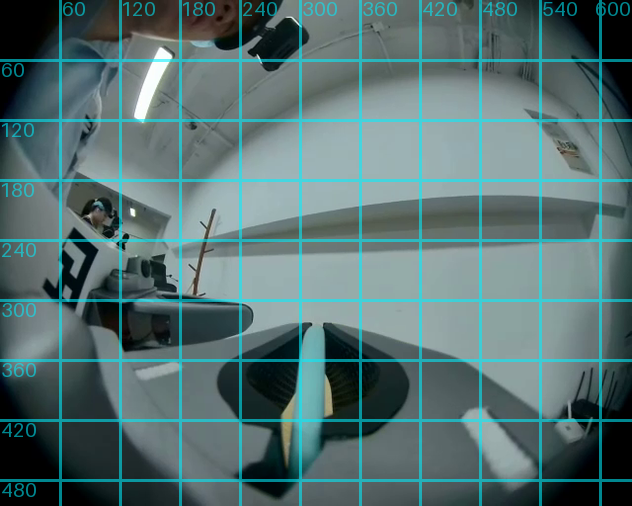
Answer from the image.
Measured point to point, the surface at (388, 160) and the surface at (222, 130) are 2.63 m apart.
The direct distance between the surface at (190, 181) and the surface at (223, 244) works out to 2.94 m.
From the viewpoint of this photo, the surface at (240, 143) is 1.86 m away.
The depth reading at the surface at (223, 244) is 1.38 m.
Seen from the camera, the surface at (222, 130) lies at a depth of 1.75 m.
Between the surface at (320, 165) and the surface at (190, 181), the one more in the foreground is the surface at (320, 165).
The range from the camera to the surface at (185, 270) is 1.82 m.
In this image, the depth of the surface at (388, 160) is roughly 0.59 m.
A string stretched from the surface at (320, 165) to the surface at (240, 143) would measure 1.98 m.
